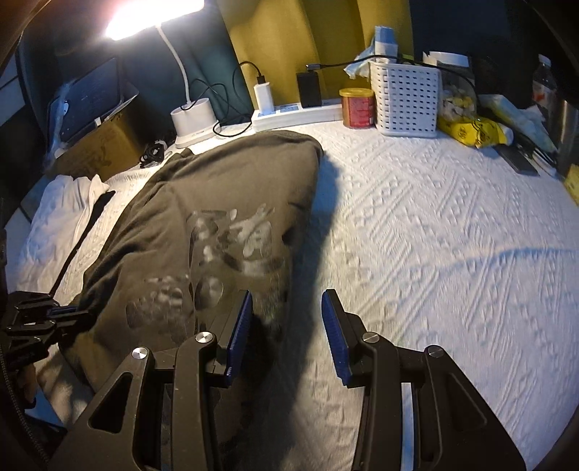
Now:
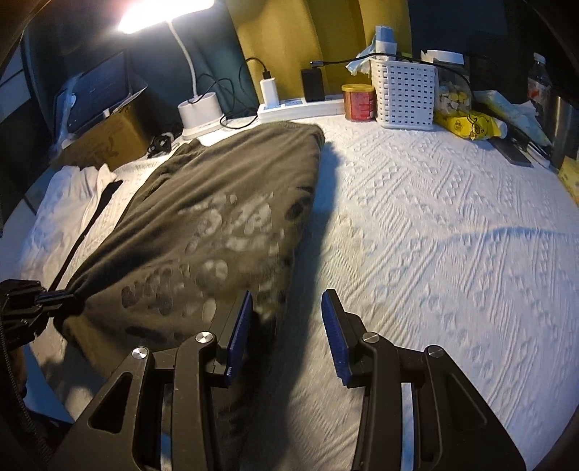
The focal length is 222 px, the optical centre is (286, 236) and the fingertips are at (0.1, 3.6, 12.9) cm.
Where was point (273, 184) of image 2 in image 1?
[271, 197]
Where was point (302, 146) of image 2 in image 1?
[298, 157]
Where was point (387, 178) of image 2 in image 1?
[387, 193]
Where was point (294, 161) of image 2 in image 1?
[291, 172]
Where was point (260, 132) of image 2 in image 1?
[255, 141]
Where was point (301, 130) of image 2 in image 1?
[298, 141]
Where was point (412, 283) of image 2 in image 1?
[410, 317]
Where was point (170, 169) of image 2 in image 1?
[165, 176]
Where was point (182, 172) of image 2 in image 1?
[176, 180]
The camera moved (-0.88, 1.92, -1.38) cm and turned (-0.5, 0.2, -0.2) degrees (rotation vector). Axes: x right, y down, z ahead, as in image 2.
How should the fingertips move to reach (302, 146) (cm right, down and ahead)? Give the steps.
In image 1: (298, 157)
Lens distortion: too large to triangulate
Estimated depth ≈ 22.7 cm
Right of the camera ≈ 1.7 cm
Down from the camera ≈ -9.7 cm
From the fingertips = (right, down, depth) - fingertips = (1.7, -9.7, 22.7) - (0.1, 3.6, 12.9) = (1.6, -13.3, 9.8) cm
Between the fingers? no
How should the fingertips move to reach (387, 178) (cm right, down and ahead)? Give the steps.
In image 1: (387, 193)
Lens distortion: too large to triangulate
Estimated depth ≈ 21.5 cm
Right of the camera ≈ 10.7 cm
Down from the camera ≈ -6.2 cm
From the fingertips = (right, down, depth) - fingertips = (10.7, -6.2, 21.5) - (0.1, 3.6, 12.9) = (10.6, -9.8, 8.6) cm
Between the fingers? no
